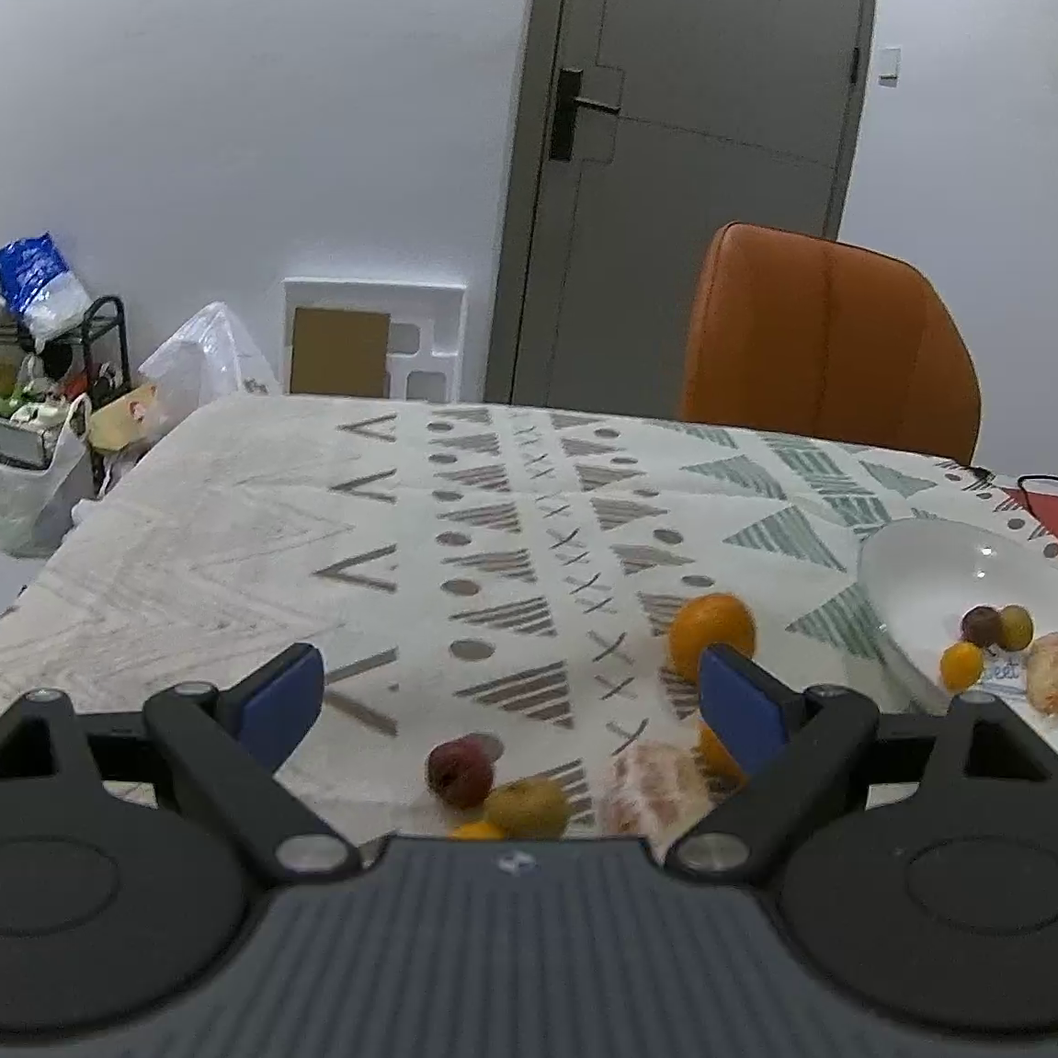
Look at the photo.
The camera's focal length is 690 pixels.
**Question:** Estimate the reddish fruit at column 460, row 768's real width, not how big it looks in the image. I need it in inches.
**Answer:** 0.9 in

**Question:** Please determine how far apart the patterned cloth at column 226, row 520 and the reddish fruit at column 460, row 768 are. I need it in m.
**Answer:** 0.212 m

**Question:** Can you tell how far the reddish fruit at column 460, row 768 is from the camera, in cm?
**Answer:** 21.9 cm

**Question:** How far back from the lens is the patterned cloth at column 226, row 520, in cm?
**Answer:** 35.5 cm

